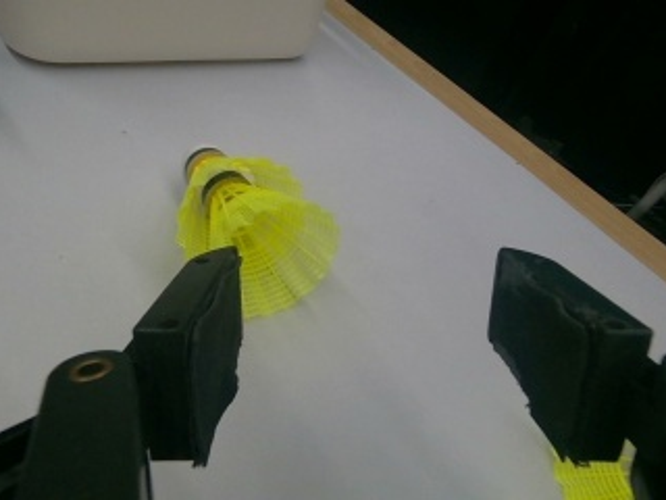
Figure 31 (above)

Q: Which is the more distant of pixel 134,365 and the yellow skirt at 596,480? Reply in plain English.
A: When pixel 134,365 and the yellow skirt at 596,480 are compared by camera distance, the farther is the yellow skirt at 596,480.
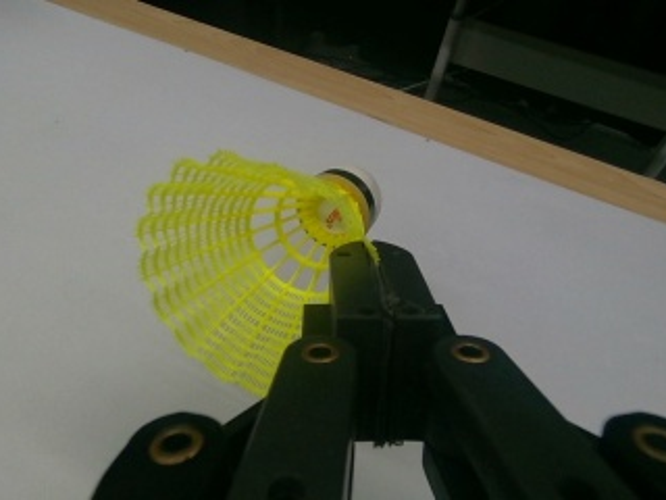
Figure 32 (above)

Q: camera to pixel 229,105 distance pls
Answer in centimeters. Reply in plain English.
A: The image puts pixel 229,105 at a depth of 30.7 cm.
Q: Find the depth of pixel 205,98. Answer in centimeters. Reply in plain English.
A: Measured from the camera, pixel 205,98 is 30.7 cm away.
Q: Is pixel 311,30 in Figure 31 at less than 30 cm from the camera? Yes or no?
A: no
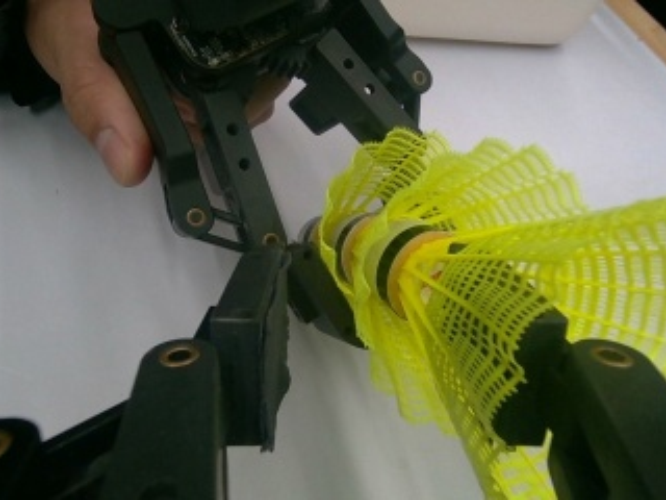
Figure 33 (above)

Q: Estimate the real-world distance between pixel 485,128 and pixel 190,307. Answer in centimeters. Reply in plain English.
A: Pixel 485,128 and pixel 190,307 are 21.2 cm apart.
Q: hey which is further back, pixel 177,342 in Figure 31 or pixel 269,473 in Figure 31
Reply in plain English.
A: Between pixel 177,342 in Figure 31 and pixel 269,473 in Figure 31, the more distant from the lens is pixel 269,473 in Figure 31.
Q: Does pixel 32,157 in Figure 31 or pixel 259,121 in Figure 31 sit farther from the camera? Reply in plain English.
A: Between pixel 259,121 in Figure 31 and pixel 32,157 in Figure 31, the one that lies farther from the camera is pixel 259,121 in Figure 31.
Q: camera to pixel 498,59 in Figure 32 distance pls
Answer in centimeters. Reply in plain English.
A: The depth of pixel 498,59 in Figure 32 is 147.9 cm.
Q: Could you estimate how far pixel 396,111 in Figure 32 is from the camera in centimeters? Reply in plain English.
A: The z-distance from the camera to pixel 396,111 in Figure 32 is 37.3 cm.
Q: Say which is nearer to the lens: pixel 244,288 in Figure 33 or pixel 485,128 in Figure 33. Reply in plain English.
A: Looking at pixel 244,288 in Figure 33 and pixel 485,128 in Figure 33, what sits nearer the lens is pixel 244,288 in Figure 33.
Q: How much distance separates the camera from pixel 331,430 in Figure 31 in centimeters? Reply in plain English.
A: Seen from the camera, pixel 331,430 in Figure 31 lies at a depth of 19.3 cm.
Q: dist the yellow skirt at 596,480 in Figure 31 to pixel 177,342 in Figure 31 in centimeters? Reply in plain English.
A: Measured in 3D, the distance from the yellow skirt at 596,480 in Figure 31 to pixel 177,342 in Figure 31 is 22.3 cm.
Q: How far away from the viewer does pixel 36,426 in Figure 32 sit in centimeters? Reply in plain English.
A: The distance between the lens and pixel 36,426 in Figure 32 is 14.7 cm.
